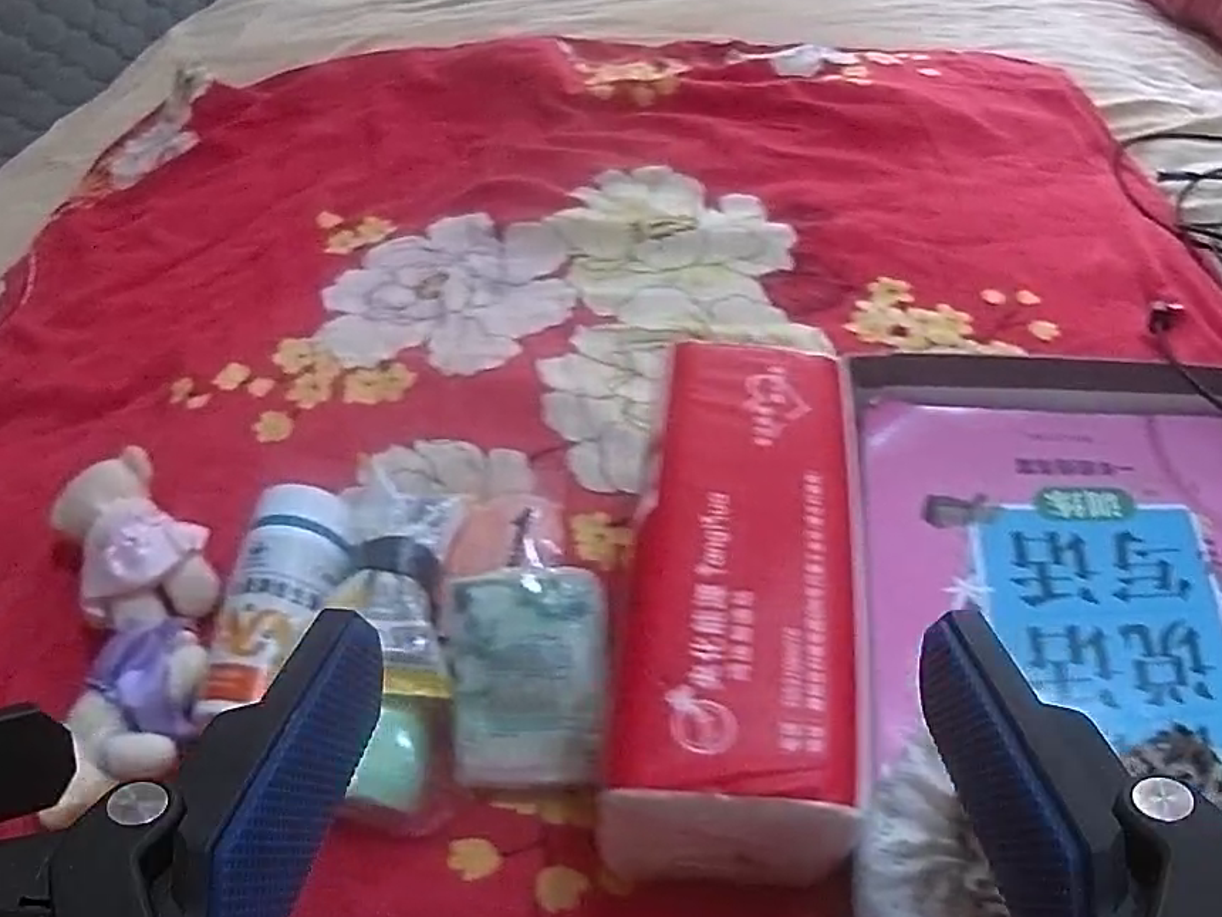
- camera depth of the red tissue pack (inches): 9.3
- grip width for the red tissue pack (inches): 2.6
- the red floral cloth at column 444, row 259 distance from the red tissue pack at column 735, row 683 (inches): 15.0
